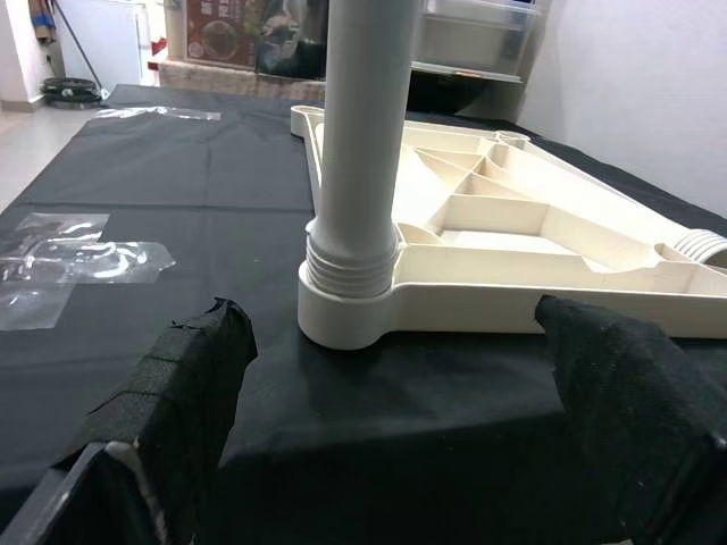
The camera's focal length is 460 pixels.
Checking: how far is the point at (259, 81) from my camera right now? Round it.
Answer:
I'd estimate 126 centimeters.
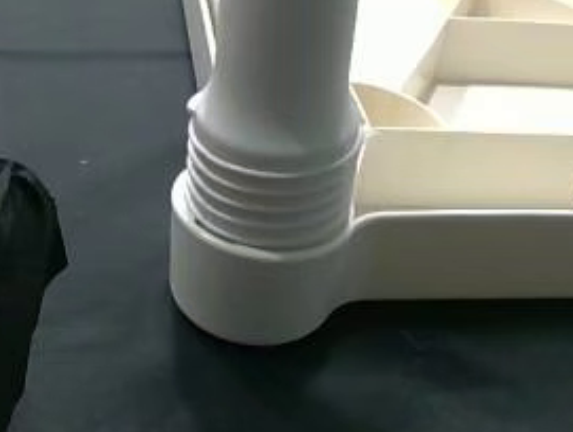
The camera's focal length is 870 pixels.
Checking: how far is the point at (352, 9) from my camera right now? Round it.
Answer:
I'd estimate 23 centimeters.
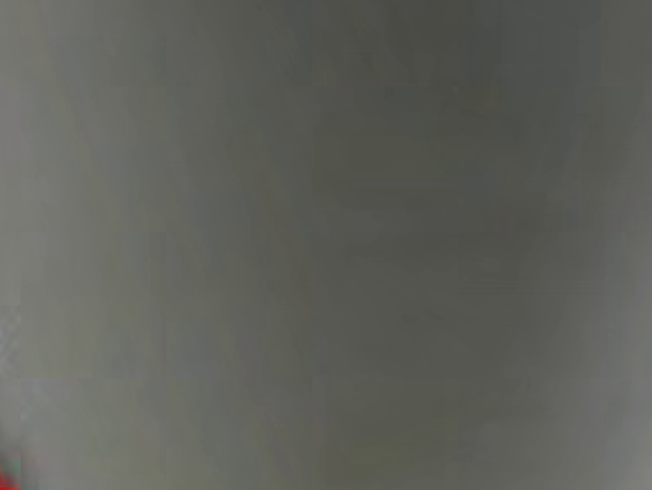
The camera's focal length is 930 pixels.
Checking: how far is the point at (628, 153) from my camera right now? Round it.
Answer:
I'd estimate 5 centimeters.
